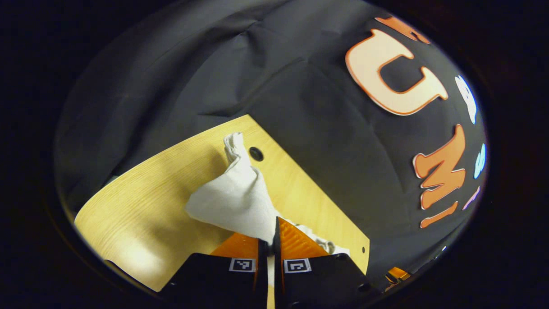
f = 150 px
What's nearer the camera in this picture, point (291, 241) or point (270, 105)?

point (291, 241)

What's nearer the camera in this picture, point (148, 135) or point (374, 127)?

point (374, 127)

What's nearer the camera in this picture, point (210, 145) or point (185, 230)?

point (185, 230)

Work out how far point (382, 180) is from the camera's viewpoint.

about 430 mm

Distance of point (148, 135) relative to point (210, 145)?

about 408 mm

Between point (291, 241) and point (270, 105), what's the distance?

about 489 mm

